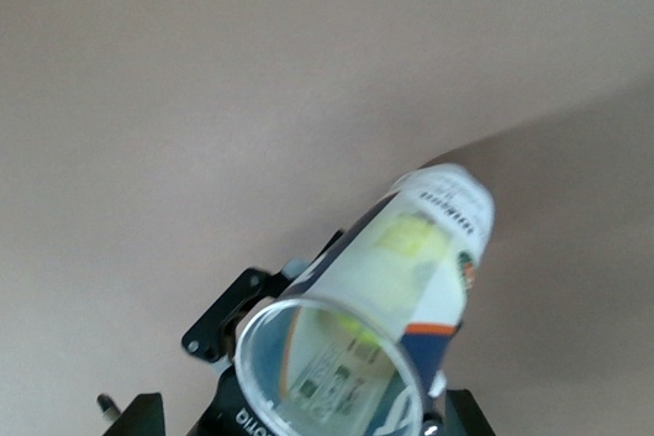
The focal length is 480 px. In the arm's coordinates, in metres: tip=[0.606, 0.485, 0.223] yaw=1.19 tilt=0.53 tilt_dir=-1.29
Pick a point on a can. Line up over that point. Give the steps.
Can: pixel (338, 360)
Spot straight below the gripper: (448, 189)
Offset right in the picture ≈ -0.010 m
Offset up in the picture ≈ -0.024 m
Picture right, in the arm's axes = (cos(yaw), sin(yaw)) = (cos(1.19), sin(1.19)) = (0.372, 0.928)
Picture up, in the arm's axes = (-sin(yaw), cos(yaw)) = (-0.928, 0.372)
Move = offset right × picture right + offset up × picture up = -0.010 × (0.372, 0.928) + (-0.024) × (-0.928, 0.372) = (0.019, -0.018) m
Target = tip + move = (0.606, 0.485) + (0.019, -0.018) = (0.625, 0.467) m
Distance to move = √(0.019² + (-0.018)²) = 0.026 m
Lined up before the move (within 0.02 m)? 0.026 ≥ 0.02, so no
